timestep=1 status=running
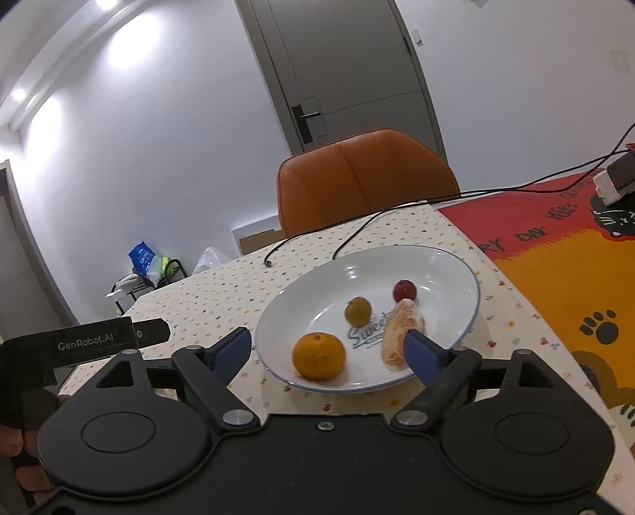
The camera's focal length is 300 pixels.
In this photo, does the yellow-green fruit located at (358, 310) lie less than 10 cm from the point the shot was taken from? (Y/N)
N
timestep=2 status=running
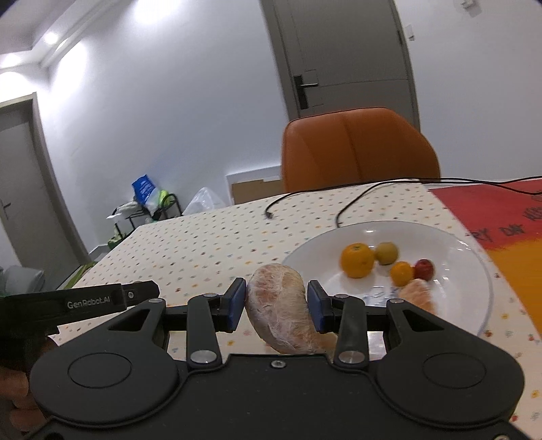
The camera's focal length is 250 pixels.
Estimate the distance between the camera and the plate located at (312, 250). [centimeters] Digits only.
28.5
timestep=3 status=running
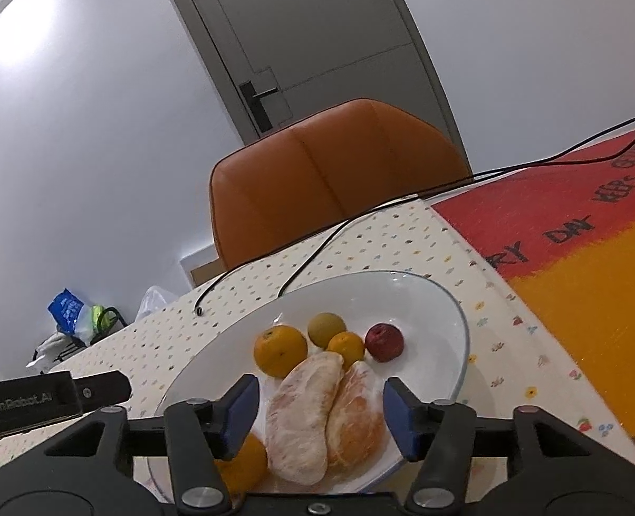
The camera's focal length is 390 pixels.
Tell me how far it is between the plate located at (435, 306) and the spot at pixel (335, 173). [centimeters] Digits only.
53.0
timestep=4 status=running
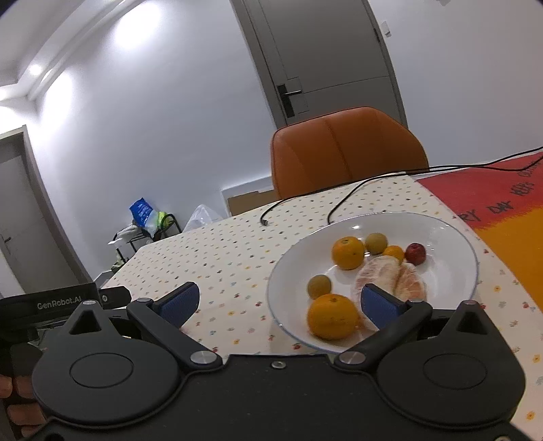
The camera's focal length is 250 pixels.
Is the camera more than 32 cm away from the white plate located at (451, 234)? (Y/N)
N
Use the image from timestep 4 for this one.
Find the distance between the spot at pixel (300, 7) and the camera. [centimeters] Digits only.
124.1
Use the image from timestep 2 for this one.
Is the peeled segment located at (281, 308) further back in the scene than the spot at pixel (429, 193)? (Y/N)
N
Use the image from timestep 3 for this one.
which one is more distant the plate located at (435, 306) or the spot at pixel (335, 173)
spot at pixel (335, 173)
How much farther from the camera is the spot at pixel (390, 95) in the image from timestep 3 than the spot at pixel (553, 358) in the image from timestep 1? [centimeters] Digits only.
143.6
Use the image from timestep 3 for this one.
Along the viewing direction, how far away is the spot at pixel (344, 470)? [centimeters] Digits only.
17.5
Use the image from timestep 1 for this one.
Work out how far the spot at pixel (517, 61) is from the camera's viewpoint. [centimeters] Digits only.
63.1
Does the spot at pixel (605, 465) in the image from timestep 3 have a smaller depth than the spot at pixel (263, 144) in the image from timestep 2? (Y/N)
Y
